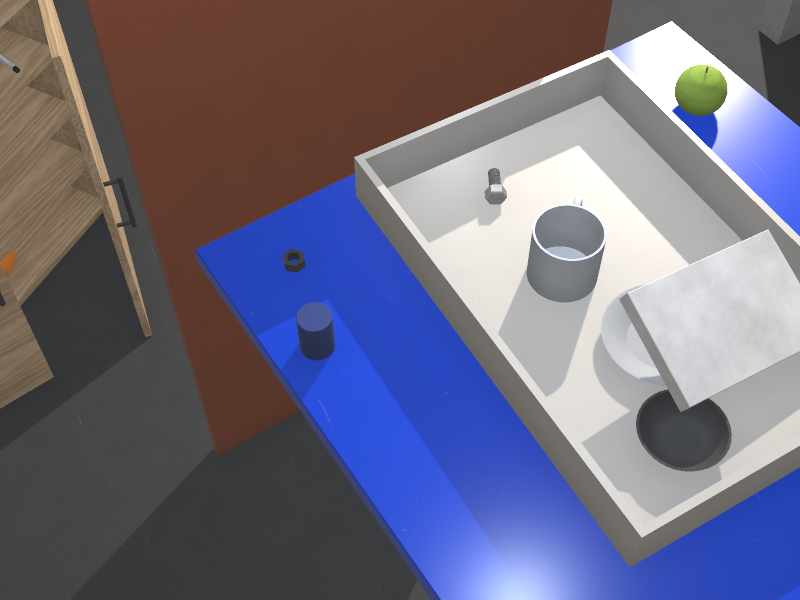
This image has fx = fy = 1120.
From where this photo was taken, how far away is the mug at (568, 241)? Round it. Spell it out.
one hundred forty-two centimetres
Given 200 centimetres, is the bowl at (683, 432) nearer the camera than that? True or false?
true
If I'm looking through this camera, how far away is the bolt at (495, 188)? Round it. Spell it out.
one hundred forty-six centimetres
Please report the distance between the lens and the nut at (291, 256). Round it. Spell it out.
one hundred forty-two centimetres
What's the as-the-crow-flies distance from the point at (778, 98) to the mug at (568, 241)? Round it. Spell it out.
one hundred forty-nine centimetres
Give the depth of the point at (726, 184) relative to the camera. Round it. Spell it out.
one hundred forty-two centimetres
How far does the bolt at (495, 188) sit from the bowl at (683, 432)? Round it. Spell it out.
forty centimetres
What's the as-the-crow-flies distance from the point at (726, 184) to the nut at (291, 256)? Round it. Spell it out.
fifty-six centimetres
